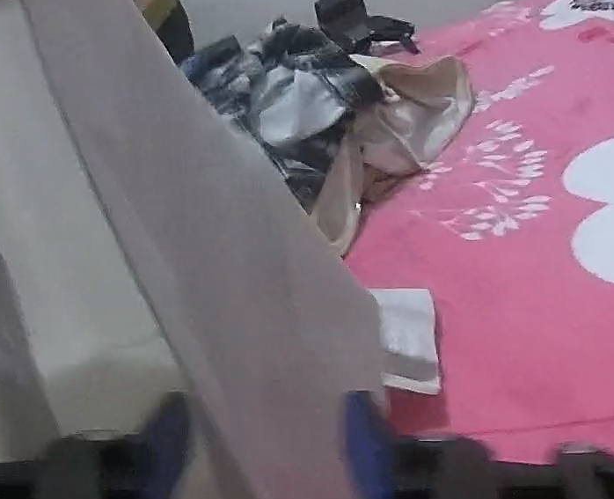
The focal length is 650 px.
Question: Which is closer: the spot at pixel <270, 57>, the spot at pixel <458, 344>? Tell me briefly.
Answer: The spot at pixel <458, 344>, it seems.

Question: Need to know how much deeper the spot at pixel <296, 43> is than the spot at pixel <519, 224>. Tell me briefly.
Answer: Roughly 13.6cm farther from the camera.

Question: How far away from the viewer does the spot at pixel <480, 149> sit? Tell me briefly.
Answer: Estimated at 60.2cm.

Question: Based on this photo, what's the distance between the spot at pixel <270, 57> and the spot at pixel <519, 224>? Tell me briefly.
Answer: Best guess: 28.9cm.

Question: So how far away from us is the spot at pixel <476, 465> in this picture? Tell me briefly.
Answer: It's about 8.2cm away.

Question: Please compute the straight-line distance between the spot at pixel <480, 149> and the spot at pixel <476, 465>. Tell me briefly.
Answer: Roughly 55.4cm.

